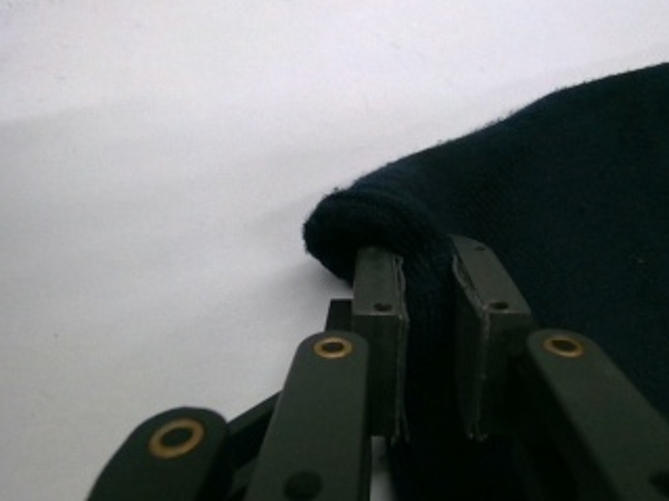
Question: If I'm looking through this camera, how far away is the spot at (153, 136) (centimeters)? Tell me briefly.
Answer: The spot at (153, 136) is at a depth of 14.2cm.

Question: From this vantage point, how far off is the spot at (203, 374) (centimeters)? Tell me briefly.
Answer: The camera is separated from the spot at (203, 374) by 10.3cm.

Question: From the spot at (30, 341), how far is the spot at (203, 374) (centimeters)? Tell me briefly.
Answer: The spot at (30, 341) and the spot at (203, 374) sit about 4.0cm from each other.

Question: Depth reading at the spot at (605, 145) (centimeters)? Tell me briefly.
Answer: The spot at (605, 145) is at a depth of 12.8cm.

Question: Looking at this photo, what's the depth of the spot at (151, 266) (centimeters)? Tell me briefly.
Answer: The spot at (151, 266) lies at roughly 11.8cm from the camera.

